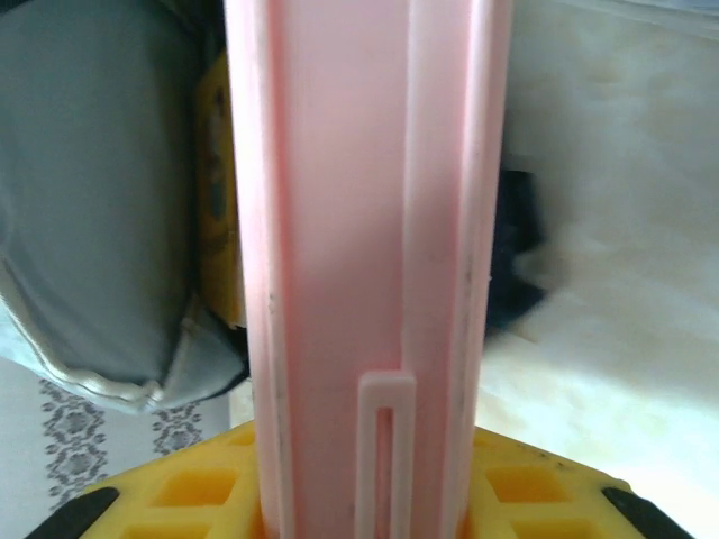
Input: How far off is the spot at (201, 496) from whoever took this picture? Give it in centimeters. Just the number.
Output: 7.0
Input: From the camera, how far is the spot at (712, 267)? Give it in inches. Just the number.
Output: 5.5
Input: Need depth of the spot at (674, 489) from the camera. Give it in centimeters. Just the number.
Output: 15.3
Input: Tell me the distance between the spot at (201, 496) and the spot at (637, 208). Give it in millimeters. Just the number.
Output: 164
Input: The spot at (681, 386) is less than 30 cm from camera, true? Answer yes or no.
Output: Yes.
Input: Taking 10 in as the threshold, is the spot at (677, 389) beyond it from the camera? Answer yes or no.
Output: No.
